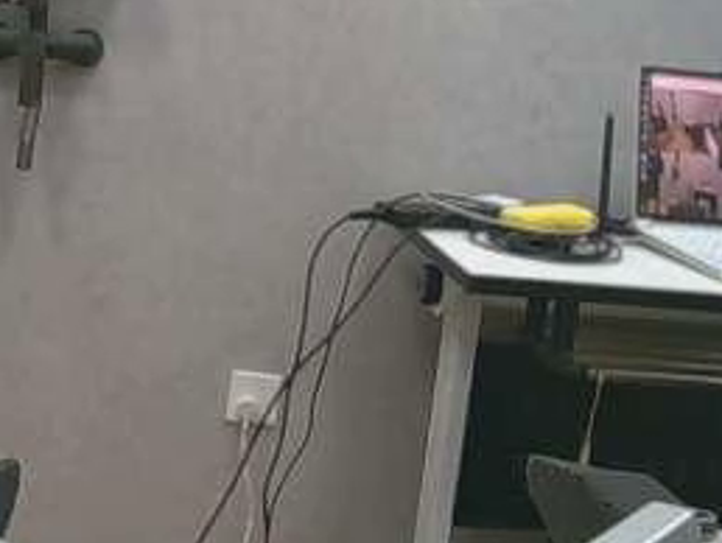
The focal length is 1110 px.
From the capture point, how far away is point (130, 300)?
1775 mm

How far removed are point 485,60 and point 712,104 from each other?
0.35m

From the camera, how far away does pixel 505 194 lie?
1.85 m

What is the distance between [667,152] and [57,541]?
3.771ft

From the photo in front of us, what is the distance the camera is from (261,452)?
6.111 feet

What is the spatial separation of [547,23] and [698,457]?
0.70 m

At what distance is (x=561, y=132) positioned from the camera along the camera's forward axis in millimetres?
1849

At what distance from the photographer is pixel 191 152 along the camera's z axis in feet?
5.72

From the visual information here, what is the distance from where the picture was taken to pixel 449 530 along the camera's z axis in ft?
5.54

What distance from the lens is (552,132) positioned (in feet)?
6.06

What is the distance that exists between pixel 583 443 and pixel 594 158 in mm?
626

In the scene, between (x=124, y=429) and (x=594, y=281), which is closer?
(x=594, y=281)

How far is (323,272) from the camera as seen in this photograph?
1817mm

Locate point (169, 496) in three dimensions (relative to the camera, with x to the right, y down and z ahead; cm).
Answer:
(-32.5, 38.0, 185.7)

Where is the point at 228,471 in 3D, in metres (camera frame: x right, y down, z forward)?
(-0.227, 0.337, 1.865)

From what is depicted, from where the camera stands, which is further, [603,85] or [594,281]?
[603,85]

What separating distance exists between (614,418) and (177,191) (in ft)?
2.45

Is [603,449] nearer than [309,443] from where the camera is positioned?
Yes

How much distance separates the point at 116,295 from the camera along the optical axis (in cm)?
176.9

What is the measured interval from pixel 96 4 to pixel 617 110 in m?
0.86

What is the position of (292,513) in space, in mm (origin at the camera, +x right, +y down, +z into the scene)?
(-119, 408, 1885)
